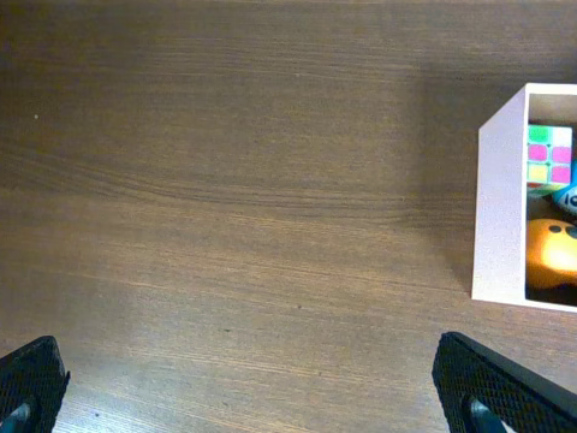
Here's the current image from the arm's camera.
Input: Figure out the depth difference between the point at <272, 282> and the closer point at <55, 350>
In cm, please. Just the number.
Output: 35.2
Input: How far away does the point at <45, 274> sit from the point where this was shot? In cm, please. Just the number.
Output: 46.1
Input: Along the viewing direction, how far away is the point at <126, 314>? In cm, please. Just the number.
Output: 44.5
